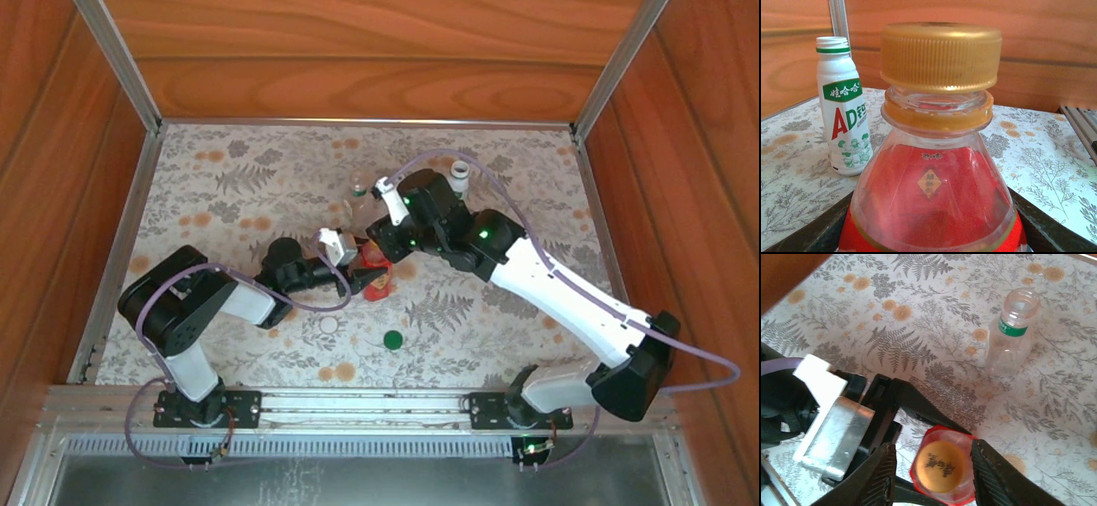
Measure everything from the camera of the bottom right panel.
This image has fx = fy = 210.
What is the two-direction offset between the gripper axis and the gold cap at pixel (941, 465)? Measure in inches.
Right 0.2 in, then down 1.0 in.
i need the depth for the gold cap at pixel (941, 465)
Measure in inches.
4.7 in.
